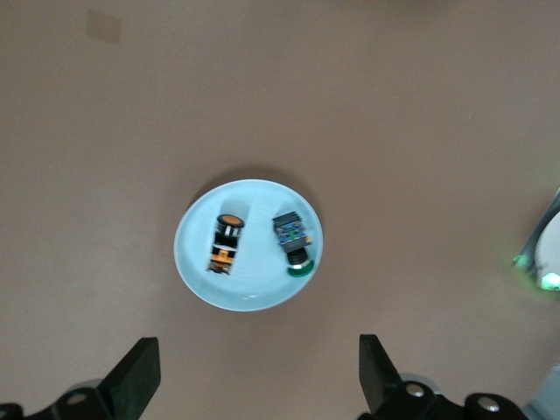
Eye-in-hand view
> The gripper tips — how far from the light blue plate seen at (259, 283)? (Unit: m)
I'd put it at 0.30 m.
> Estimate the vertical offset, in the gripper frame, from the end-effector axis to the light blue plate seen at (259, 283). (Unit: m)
Move the gripper 0.06 m down.
